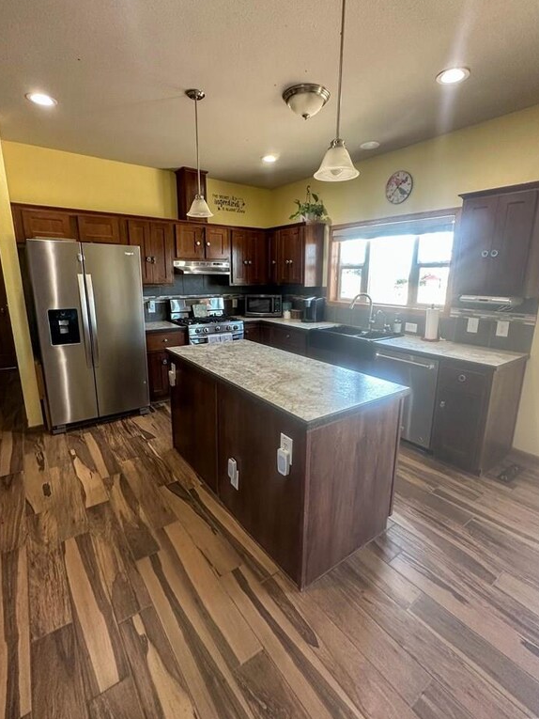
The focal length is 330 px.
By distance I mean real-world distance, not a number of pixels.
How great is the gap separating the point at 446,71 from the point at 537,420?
8.61ft

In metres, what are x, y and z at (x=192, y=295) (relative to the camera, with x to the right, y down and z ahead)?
(-1.07, -0.90, 4.66)

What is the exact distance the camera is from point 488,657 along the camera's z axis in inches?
54.5

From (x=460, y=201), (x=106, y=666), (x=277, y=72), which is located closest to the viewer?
(x=106, y=666)

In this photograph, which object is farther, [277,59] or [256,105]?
[256,105]

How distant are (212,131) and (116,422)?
298 centimetres

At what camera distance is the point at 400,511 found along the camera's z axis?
2211 mm

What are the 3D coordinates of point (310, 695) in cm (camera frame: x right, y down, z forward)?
(15, 123, 126)

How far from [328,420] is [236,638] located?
3.28 feet

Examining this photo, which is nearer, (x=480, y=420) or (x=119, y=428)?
(x=480, y=420)

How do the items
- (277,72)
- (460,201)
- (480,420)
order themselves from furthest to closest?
(460,201) > (480,420) > (277,72)

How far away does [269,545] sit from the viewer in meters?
1.83

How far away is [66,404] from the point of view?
10.7 ft

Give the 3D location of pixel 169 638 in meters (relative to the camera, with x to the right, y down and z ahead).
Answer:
(-0.42, 1.17, 1.46)

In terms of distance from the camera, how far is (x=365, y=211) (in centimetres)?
377

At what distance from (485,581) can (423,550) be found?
30cm

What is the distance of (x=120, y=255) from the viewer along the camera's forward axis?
10.8ft

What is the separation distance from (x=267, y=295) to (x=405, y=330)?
214 cm

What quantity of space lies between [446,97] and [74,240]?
3606 mm

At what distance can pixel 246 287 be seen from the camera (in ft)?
17.0

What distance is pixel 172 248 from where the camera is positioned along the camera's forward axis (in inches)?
164

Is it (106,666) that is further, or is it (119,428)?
(119,428)

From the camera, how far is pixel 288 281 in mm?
4661
